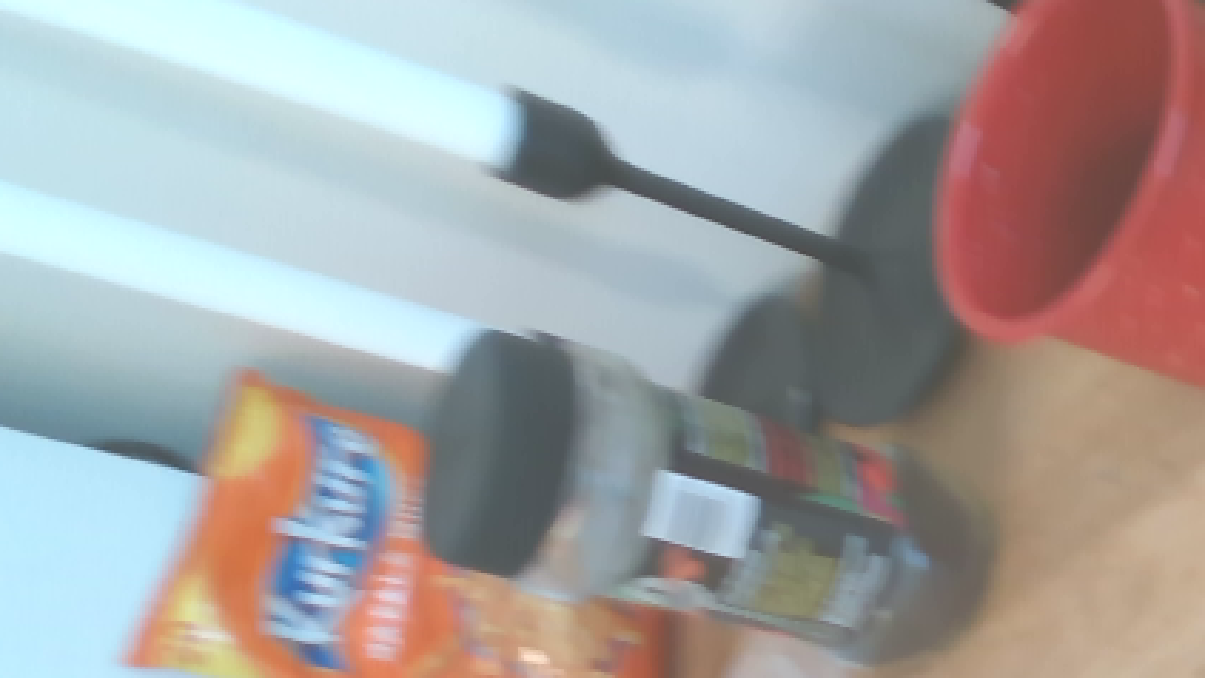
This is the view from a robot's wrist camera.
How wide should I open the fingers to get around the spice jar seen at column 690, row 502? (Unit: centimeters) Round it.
roughly 6 cm
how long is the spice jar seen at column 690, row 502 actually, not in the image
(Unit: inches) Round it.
roughly 6 in
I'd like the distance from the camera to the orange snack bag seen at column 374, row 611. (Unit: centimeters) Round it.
roughly 68 cm
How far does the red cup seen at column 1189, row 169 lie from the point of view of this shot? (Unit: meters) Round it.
roughly 0.35 m
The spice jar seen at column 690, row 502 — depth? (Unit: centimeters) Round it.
roughly 46 cm
